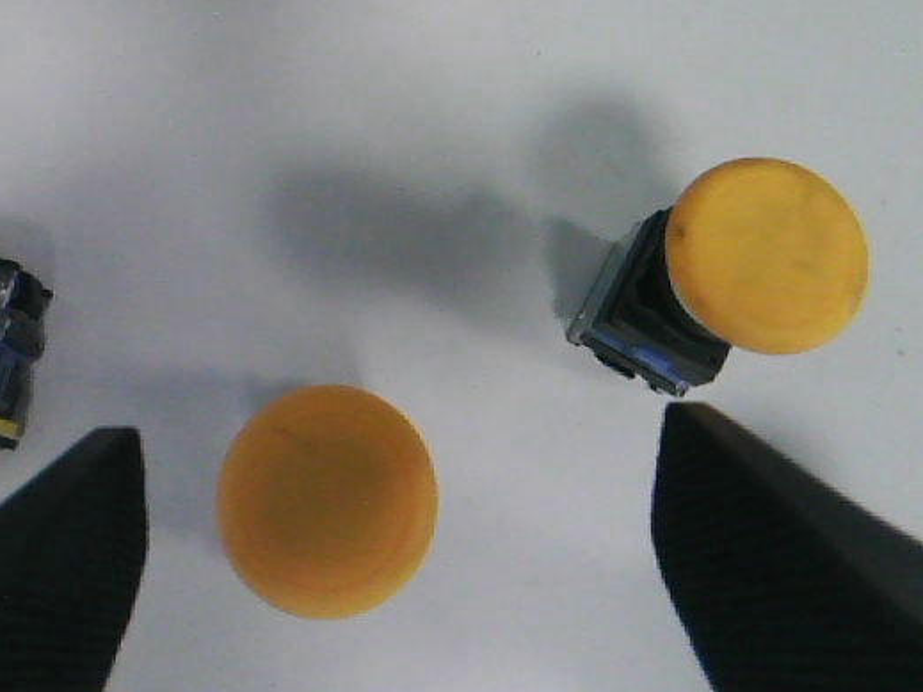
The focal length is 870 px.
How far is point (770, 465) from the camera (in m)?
0.096
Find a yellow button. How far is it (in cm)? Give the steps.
Pixel: (767, 246)
Edge pixels: (666, 256), (866, 256)
Span in pixels = 866 − 666 = 200 px
Physical span ≈ 4.0 cm
Distance from the camera = focal length × physical span ÷ span in pixels = 870 × 4.0 ÷ 200 = 17.4 cm
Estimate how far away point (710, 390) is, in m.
0.243
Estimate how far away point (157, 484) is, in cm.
22.7
